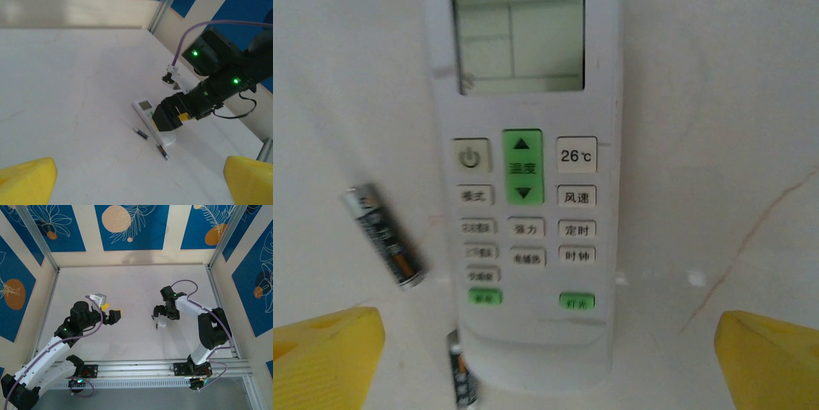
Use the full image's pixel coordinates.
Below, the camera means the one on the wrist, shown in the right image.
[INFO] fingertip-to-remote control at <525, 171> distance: 4.4 centimetres
